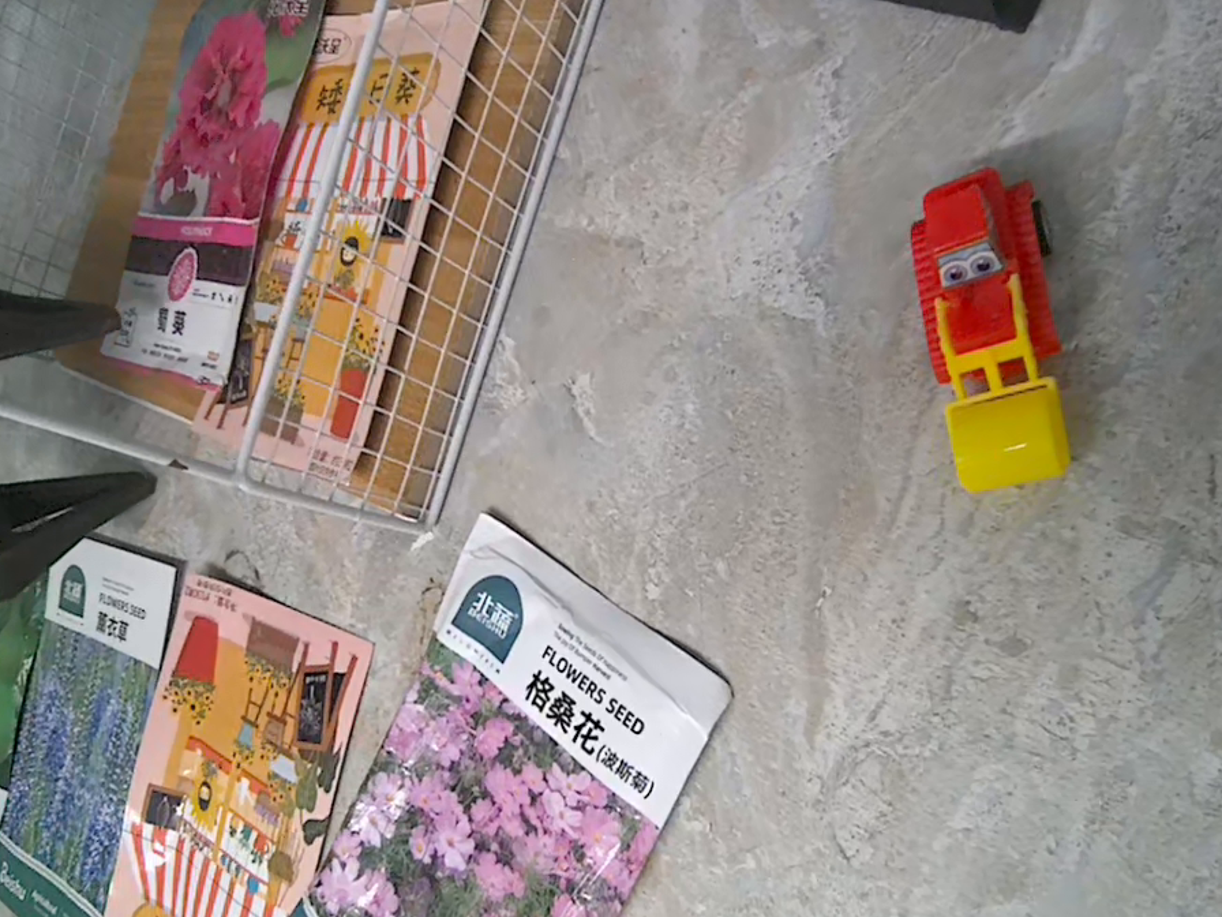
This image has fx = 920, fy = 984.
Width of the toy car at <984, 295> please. Best guess: 2.9 centimeters.
